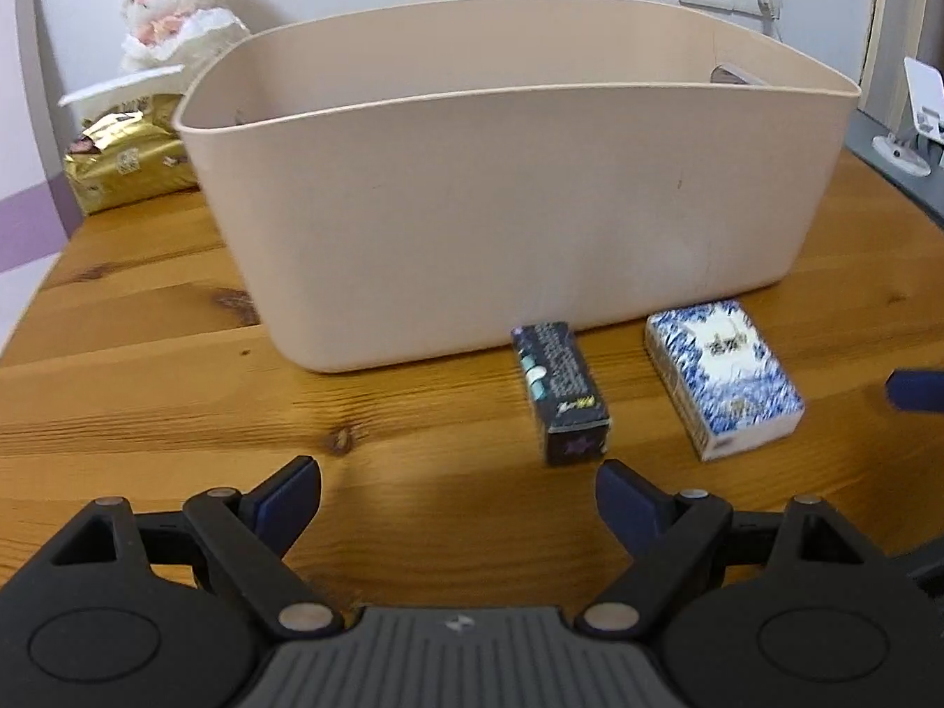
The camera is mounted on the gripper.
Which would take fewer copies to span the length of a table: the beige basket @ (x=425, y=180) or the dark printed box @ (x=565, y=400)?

the beige basket

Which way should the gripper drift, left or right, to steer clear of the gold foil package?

right

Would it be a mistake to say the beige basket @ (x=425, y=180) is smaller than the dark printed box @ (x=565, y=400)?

yes

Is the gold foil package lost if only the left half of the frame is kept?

no

